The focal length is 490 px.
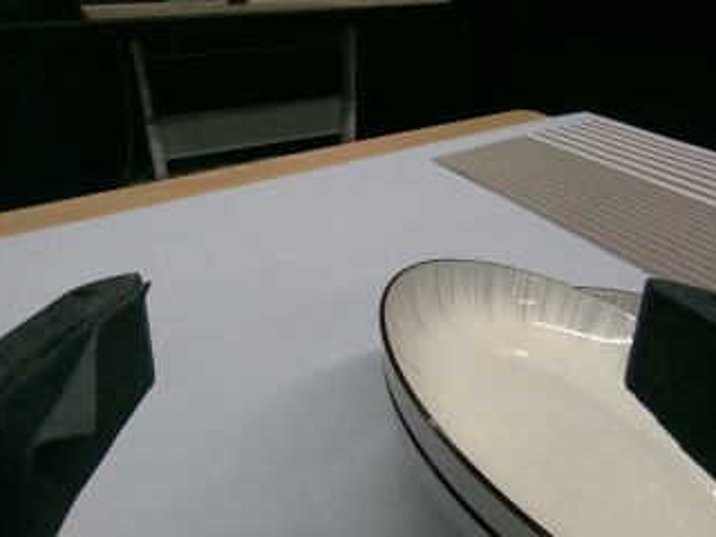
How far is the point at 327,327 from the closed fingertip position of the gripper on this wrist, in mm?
190

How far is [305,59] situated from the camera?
1.727 m

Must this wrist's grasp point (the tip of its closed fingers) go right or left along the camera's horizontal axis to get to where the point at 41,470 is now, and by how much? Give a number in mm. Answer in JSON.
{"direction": "left", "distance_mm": 45}

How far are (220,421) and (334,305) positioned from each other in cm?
10.9

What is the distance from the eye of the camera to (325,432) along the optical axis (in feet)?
0.775

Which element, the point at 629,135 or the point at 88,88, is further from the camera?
the point at 88,88

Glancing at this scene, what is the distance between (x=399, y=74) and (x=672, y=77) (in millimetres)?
1157

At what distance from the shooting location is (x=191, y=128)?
162.4cm

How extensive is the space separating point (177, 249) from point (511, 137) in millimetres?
417

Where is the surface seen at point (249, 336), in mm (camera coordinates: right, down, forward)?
(-66, 41, 291)

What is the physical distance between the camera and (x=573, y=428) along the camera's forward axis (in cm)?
23.2

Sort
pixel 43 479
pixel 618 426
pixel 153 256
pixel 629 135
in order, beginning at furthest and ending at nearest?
pixel 629 135, pixel 153 256, pixel 618 426, pixel 43 479

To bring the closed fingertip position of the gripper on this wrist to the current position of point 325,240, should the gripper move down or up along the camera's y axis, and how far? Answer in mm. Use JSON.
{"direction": "up", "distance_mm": 30}

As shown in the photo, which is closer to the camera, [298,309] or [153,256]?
[298,309]

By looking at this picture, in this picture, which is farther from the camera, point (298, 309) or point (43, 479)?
point (298, 309)

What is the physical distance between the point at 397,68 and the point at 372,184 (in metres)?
1.528

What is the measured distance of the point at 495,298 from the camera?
26.2 cm

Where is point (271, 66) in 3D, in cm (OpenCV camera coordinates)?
(-30.2, -70.8, 168.5)

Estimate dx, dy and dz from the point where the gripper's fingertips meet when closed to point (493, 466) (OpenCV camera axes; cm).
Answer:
(5.2, 7.7, 9.5)

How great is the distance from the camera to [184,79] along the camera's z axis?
1574 millimetres

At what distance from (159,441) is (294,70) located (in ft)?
5.573

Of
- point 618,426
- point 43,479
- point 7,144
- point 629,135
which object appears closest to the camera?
point 43,479

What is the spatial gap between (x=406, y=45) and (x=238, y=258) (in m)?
1.659

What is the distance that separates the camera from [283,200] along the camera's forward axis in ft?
1.460

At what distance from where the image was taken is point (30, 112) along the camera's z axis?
1365 millimetres

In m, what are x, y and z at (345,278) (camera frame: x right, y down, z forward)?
(-0.009, 0.007, 0.344)

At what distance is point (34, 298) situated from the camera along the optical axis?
31.3 cm
